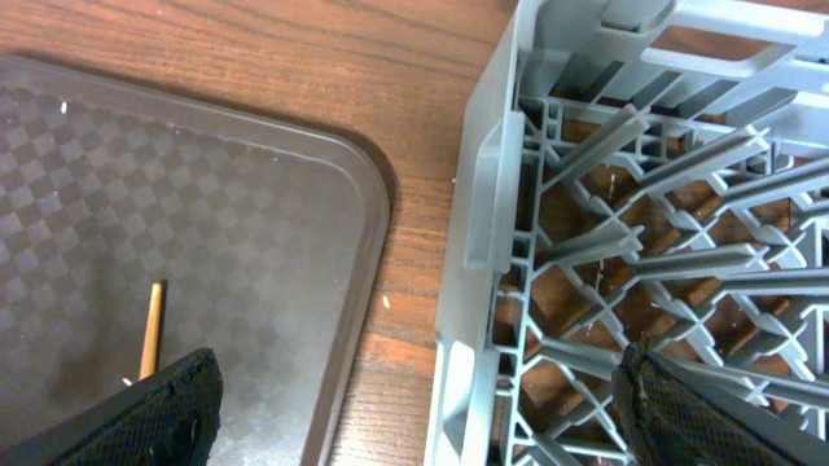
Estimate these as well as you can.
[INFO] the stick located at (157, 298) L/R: left
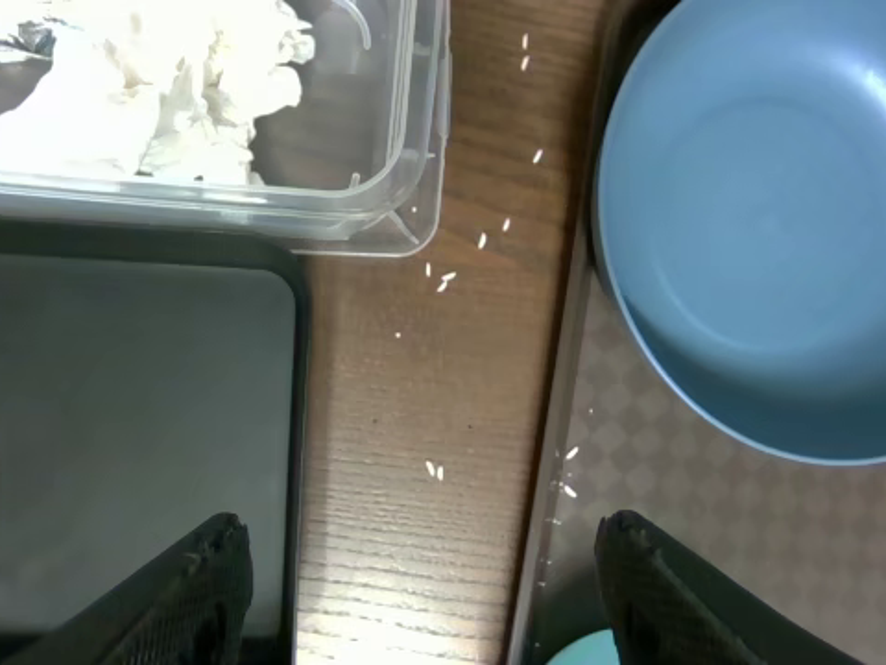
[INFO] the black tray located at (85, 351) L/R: left
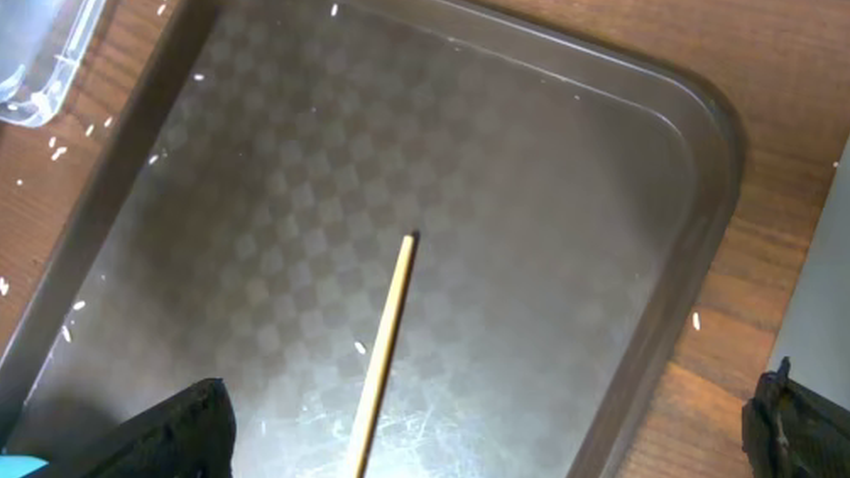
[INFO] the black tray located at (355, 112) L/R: left
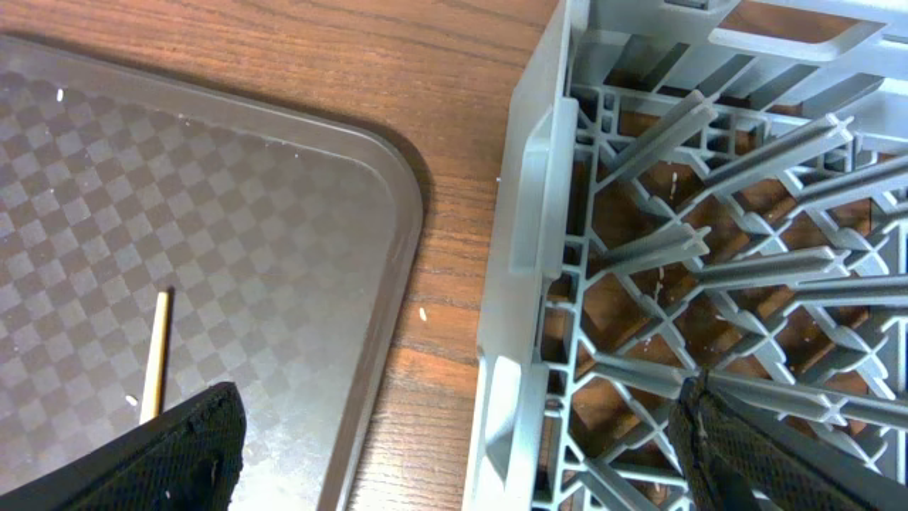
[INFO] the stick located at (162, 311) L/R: left
